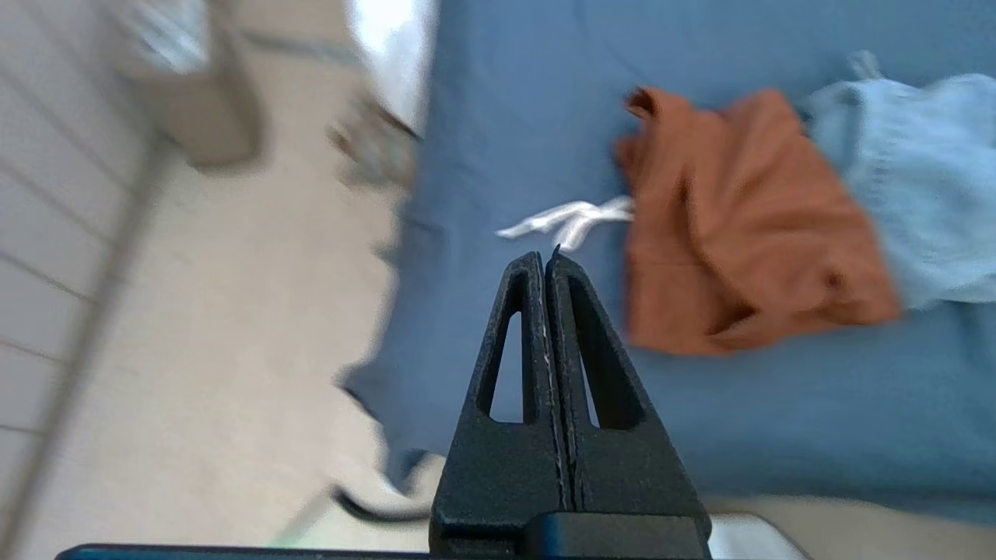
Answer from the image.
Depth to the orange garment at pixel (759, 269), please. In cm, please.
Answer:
47.0
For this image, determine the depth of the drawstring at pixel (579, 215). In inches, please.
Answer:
21.3
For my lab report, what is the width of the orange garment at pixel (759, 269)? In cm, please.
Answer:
24.0
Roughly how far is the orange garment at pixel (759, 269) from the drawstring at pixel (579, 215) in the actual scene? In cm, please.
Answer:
18.2
